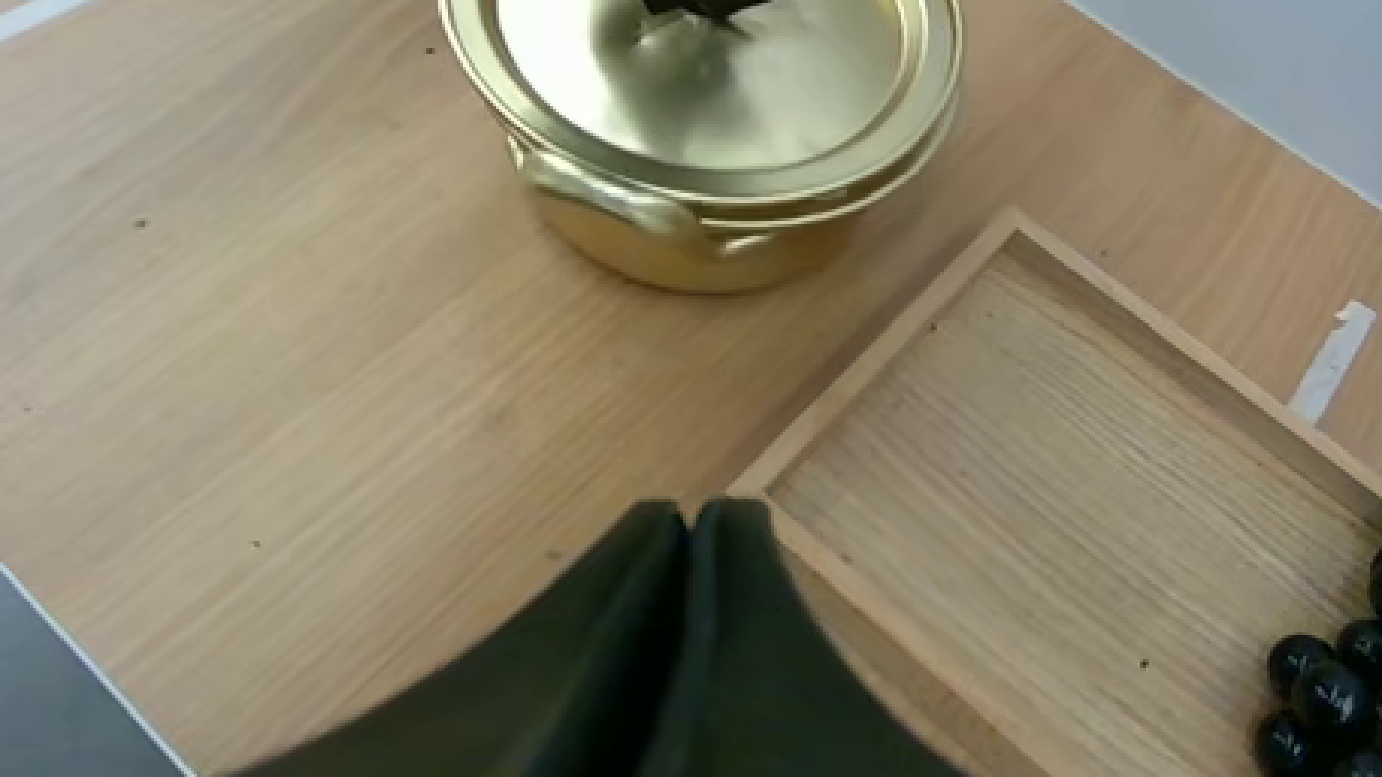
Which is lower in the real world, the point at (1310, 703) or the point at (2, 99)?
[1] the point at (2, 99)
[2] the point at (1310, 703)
[1]

